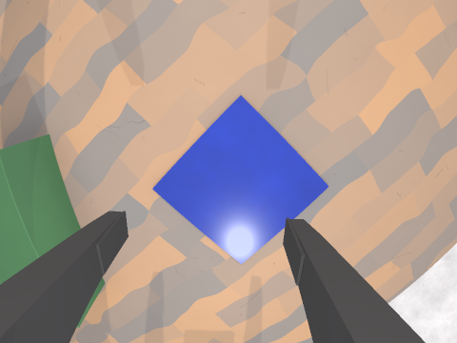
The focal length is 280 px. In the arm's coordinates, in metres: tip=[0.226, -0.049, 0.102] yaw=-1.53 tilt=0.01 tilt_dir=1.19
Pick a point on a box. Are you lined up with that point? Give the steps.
Box: pixel (1, 214)
Spot straight below the gripper: (214, 175)
Error right in the picture ≈ -0.159 m
Error up in the picture ≈ -0.018 m
Picture right, in the arm's axes = (cos(yaw), sin(yaw)) = (cos(-1.53), sin(-1.53)) = (0.041, -0.999)
Picture up, in the arm's axes = (-sin(yaw), cos(yaw)) = (0.999, 0.041)
Move = error right * picture right + error up * picture up = -0.159 * (0.041, -0.999) + (-0.018) * (0.999, 0.041) = (-0.025, 0.158) m
Goal = tip + move = (0.226, -0.049) + (-0.025, 0.158) = (0.201, 0.109) m
Length of the move = sqrt((-0.025)^2 + 0.158^2) = 0.160 m
Lined up (within 0.02 m)? 0.160 >= 0.02, so no
